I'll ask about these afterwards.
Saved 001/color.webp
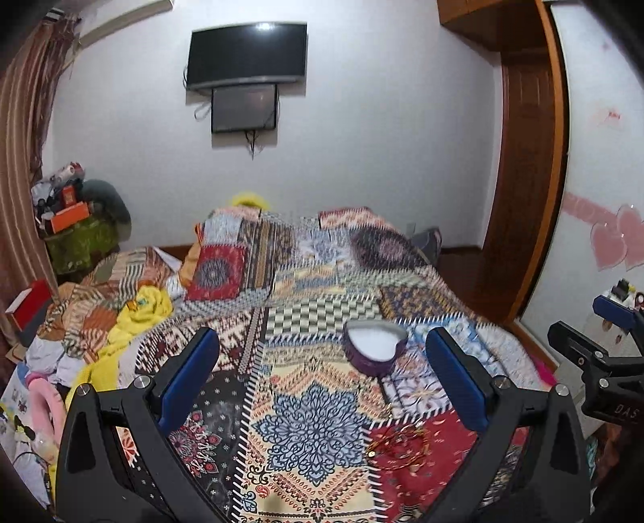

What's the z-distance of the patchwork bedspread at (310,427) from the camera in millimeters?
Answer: Approximately 242 millimetres
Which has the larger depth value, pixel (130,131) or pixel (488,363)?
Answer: Pixel (130,131)
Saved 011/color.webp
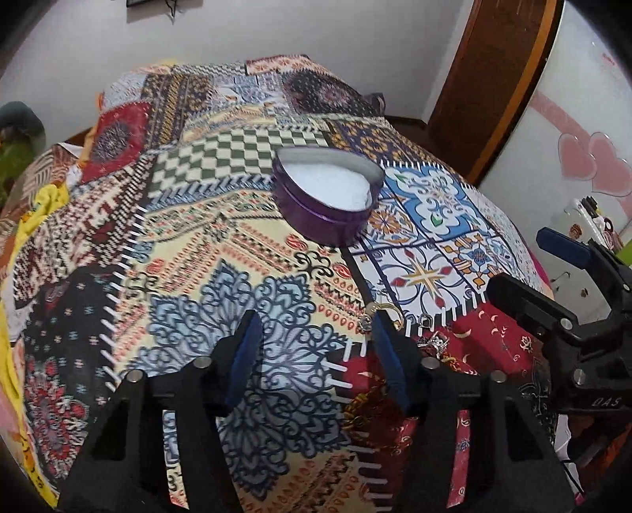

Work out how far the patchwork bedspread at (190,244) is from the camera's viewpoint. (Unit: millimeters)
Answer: Approximately 163 millimetres
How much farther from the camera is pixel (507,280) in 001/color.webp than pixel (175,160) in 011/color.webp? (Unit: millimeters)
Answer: 1434 millimetres
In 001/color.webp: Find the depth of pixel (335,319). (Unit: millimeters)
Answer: Approximately 425 millimetres
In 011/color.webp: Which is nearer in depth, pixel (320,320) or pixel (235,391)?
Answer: Pixel (235,391)
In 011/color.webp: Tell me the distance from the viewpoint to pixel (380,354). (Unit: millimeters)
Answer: Approximately 99 millimetres
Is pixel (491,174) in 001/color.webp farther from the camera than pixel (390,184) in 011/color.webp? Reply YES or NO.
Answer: YES
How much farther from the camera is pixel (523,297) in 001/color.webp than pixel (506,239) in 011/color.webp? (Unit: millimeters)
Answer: 759 millimetres
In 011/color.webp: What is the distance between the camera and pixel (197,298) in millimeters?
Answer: Approximately 141 millimetres
